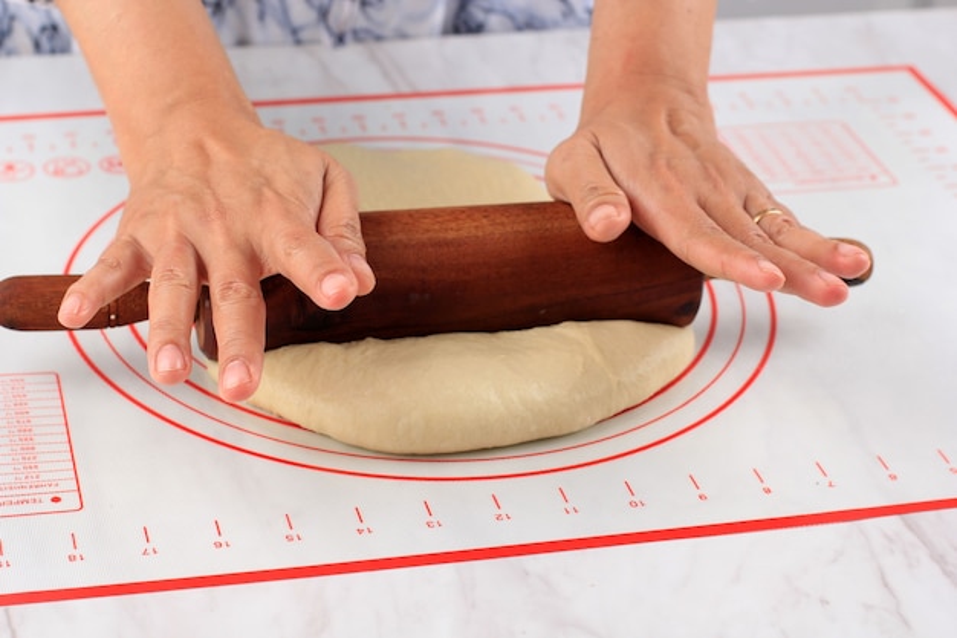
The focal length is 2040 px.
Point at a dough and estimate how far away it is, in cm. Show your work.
Location: (463, 366)
Opposite edges: (211, 366), (684, 366)
Size in the image = 684 − 211 = 473 px
True size ≈ 18.7 cm
Depth = focal length × true size ÷ size in the image = 2040 × 18.7 ÷ 473 = 80.7 cm
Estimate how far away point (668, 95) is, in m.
0.893
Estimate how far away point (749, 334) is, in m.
0.883
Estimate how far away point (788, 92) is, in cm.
108.3
